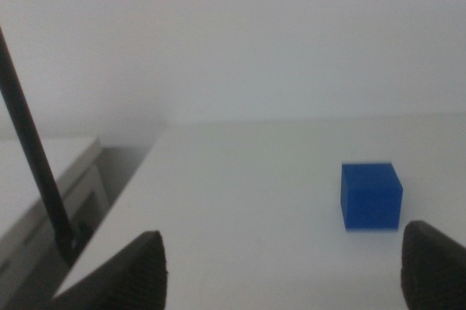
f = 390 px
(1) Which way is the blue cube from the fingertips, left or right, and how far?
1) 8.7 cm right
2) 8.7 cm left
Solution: 1
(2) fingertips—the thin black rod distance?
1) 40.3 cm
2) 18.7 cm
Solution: 1
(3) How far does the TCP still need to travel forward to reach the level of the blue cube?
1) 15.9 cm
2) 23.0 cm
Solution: 2
